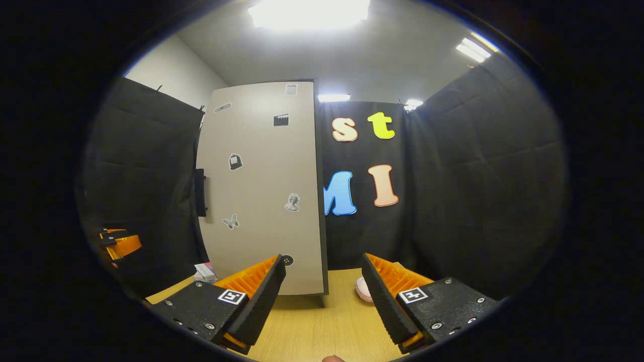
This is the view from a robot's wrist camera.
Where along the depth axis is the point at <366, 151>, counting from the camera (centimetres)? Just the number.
106.6
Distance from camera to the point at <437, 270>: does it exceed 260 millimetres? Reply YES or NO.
YES
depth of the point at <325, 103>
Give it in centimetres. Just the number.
119.6
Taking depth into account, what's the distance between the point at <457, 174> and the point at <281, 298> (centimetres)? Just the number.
106.3
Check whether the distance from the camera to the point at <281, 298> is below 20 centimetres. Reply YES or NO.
NO
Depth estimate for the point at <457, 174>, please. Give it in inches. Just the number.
26.1
